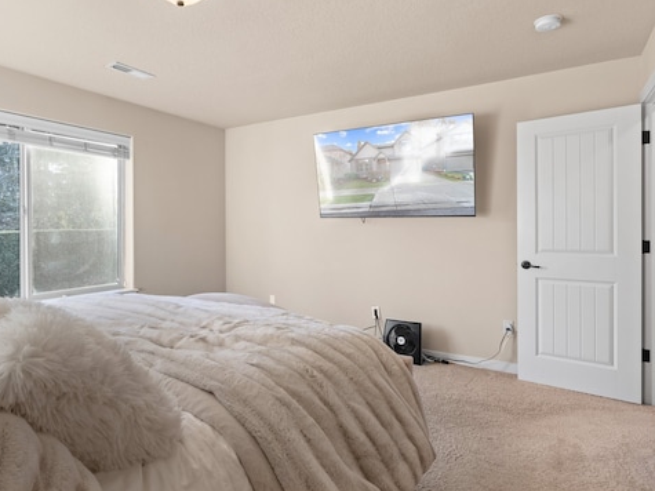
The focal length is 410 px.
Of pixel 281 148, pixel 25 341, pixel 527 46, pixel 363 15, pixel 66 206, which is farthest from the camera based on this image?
pixel 281 148

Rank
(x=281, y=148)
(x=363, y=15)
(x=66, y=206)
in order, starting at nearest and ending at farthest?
(x=363, y=15)
(x=66, y=206)
(x=281, y=148)

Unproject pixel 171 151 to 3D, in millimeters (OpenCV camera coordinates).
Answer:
(-1670, -1011, 4230)

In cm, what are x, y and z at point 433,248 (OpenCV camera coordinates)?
(97, 3, 391)

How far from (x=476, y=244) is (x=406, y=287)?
2.47ft

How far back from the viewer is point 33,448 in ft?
2.08

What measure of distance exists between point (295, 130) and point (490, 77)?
1.98m

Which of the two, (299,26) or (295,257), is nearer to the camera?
(299,26)

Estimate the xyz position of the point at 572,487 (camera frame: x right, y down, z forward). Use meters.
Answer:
(1.14, 1.13, 2.06)

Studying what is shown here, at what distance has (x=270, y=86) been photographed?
136 inches

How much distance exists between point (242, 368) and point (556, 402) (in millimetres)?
2678

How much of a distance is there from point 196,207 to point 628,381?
410 centimetres

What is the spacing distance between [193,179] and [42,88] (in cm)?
170

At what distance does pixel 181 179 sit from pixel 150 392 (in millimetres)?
3848

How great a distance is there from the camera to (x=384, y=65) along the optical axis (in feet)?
10.2

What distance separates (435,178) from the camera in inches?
146

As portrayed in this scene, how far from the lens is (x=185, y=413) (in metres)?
1.04

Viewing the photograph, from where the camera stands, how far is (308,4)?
87.2 inches

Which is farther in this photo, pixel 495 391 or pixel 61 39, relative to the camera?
pixel 495 391

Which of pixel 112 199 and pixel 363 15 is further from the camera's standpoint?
pixel 112 199

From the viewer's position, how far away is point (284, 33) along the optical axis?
2531 millimetres

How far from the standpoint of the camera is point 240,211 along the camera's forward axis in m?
4.91

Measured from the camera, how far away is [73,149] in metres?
3.43
